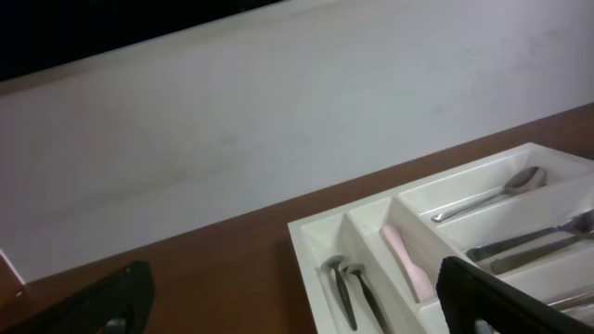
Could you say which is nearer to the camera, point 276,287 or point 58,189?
point 276,287

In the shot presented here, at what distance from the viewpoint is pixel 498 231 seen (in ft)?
1.284

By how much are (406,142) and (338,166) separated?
161mm

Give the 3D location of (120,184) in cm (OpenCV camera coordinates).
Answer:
(-35.5, 3.3, 59.7)

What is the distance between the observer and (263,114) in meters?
0.600

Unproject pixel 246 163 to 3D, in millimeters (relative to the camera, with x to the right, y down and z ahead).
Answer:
(-107, -9, 625)

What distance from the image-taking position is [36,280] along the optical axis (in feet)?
2.050

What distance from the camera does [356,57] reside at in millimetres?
595

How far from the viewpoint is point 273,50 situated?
56.8 centimetres

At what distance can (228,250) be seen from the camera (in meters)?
0.543

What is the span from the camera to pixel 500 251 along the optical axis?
371 mm

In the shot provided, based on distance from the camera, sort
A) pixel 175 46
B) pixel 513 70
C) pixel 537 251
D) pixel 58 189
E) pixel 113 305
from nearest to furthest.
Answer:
pixel 113 305 < pixel 537 251 < pixel 175 46 < pixel 58 189 < pixel 513 70

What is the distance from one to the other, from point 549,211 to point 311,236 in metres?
0.325

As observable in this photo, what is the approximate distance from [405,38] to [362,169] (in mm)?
281

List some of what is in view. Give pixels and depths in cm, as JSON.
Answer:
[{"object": "pink utensil", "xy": [408, 260], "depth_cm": 40.1}, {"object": "container", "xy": [316, 232], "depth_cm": 46.9}, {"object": "pale wall", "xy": [278, 121], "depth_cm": 60.9}]

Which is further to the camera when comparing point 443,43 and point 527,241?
point 443,43

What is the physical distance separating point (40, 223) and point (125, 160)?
21.7 centimetres

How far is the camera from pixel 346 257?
1.447 feet
